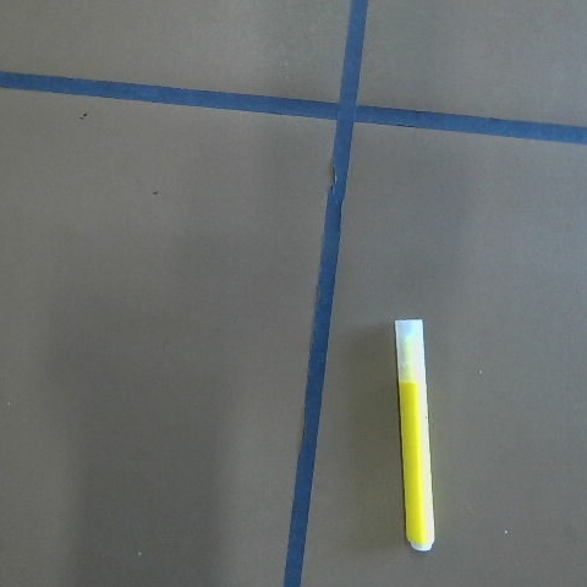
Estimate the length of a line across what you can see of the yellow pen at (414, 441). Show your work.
Real size: about 13.5 cm
Edge pixels: (408, 319), (421, 550)
Apparent size = sqrt((421 - 408)^2 + (550 - 319)^2) = 231 px
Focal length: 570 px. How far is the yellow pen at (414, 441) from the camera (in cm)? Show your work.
Depth = focal length * real size / apparent size = 570 * 13.5 / 231 = 33.3 cm
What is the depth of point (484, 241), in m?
0.336
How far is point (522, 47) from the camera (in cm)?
33.7
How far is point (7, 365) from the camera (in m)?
0.348
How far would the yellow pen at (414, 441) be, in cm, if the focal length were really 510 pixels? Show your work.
Depth = focal length * real size / apparent size = 510 * 13.5 / 231 = 29.8 cm
